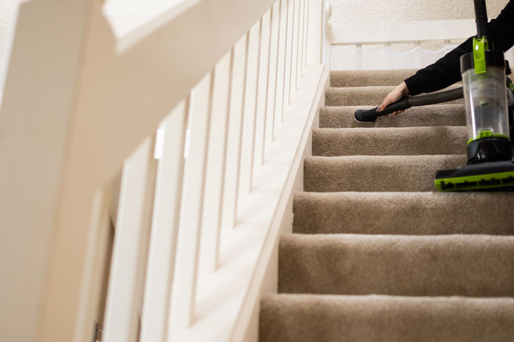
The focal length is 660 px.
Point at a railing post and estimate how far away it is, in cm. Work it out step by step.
Location: (191, 207)
Endpoints: (181, 326), (207, 74)
Span in the image = √((207 - 181)² + (326 - 74)²) = 253 px
Real span ≈ 67.2 cm
Distance = focal length × real span / span in the image = 660 × 67.2 / 253 = 175.3 cm
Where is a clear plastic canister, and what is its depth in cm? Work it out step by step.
Location: (486, 103)
Endpoints: (487, 66), (487, 136)
Span in the image = 136 - 66 = 70 px
Real span ≈ 25.7 cm
Distance = focal length × real span / span in the image = 660 × 25.7 / 70 = 242.3 cm
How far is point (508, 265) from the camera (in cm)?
203.1
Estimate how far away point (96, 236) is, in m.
1.428
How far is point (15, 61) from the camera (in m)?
1.359
